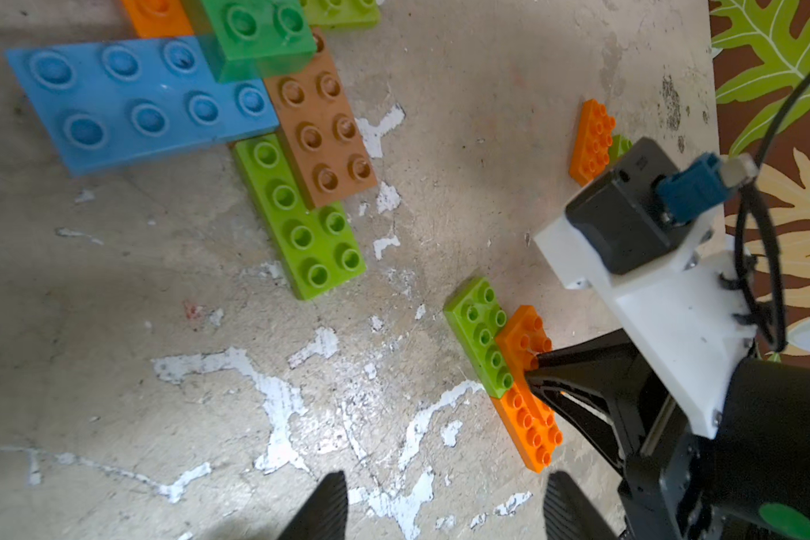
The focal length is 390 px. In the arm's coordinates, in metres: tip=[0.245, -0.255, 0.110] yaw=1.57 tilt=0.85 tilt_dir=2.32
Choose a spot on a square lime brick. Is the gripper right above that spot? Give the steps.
Square lime brick: pixel (323, 261)
Going straight down, the gripper lands at: (307, 411)
Gap right in the image ≈ 0.001 m
Gap up in the image ≈ 0.062 m
Image right, in the arm's axes = (cos(yaw), sin(yaw)) = (cos(1.57), sin(1.57)) = (0.001, 1.000)
Image up, in the arm's axes = (-sin(yaw), cos(yaw)) = (-1.000, 0.001)
Move = gap right × image right + gap up × image up = 0.001 × (0.001, 1.000) + 0.062 × (-1.000, 0.001) = (-0.062, 0.001) m
Target = tip + move = (0.245, -0.255) + (-0.062, 0.001) = (0.183, -0.254) m
Length of the move = √((-0.062)² + 0.001²) = 0.062 m
Lined up (within 0.02 m)? 0.062 ≥ 0.02, so no
